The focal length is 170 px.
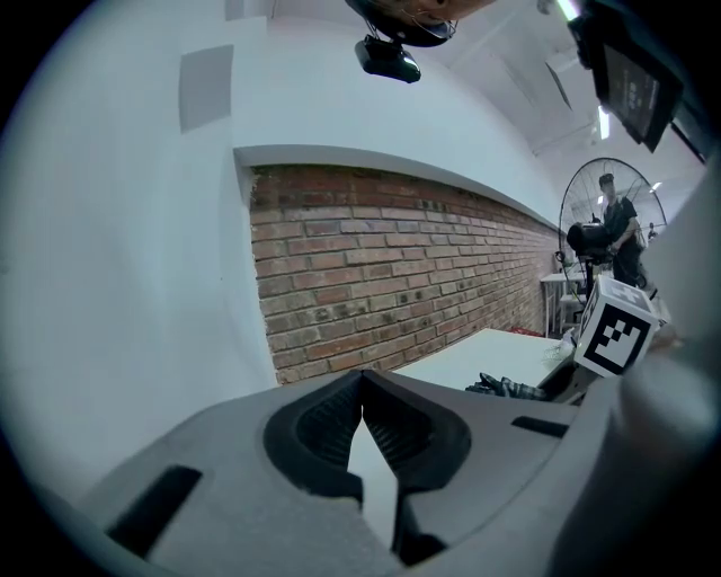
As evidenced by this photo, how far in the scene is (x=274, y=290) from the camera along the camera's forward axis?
19.62 inches

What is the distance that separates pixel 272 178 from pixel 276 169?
4.3cm

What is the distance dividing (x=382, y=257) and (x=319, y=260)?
9.42 inches

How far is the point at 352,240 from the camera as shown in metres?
0.600

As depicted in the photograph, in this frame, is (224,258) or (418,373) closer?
(224,258)

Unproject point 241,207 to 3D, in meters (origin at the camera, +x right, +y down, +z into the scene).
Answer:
(-0.373, -0.250, 0.435)

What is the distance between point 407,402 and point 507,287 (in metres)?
1.390

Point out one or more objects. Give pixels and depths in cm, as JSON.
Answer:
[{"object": "umbrella", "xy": [500, 388], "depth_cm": 18.6}]

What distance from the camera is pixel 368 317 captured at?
0.610 metres

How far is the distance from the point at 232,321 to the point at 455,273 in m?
0.898

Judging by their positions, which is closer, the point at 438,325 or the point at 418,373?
the point at 418,373

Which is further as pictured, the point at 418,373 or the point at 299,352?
the point at 299,352

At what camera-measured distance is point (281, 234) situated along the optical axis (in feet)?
1.675

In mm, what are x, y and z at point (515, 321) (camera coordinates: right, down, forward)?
(1201, 263, 1048)

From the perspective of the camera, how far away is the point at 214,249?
10.82 inches

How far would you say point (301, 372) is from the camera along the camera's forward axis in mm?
515

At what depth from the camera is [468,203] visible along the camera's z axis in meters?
0.872

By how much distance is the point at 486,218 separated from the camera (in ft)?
3.083
